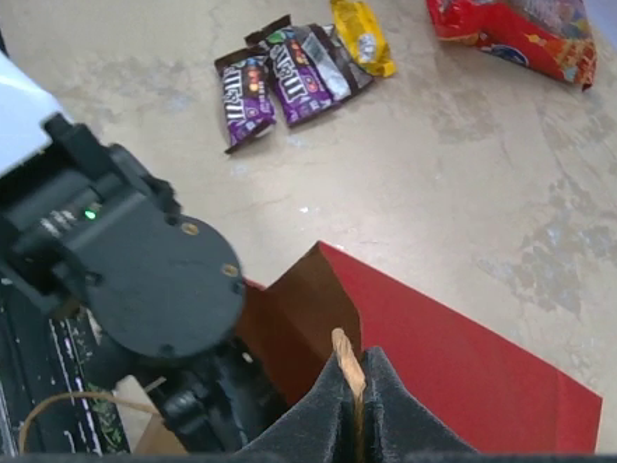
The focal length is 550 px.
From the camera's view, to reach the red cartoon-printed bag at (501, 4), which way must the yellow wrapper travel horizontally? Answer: Right
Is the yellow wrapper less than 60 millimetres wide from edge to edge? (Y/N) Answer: Y
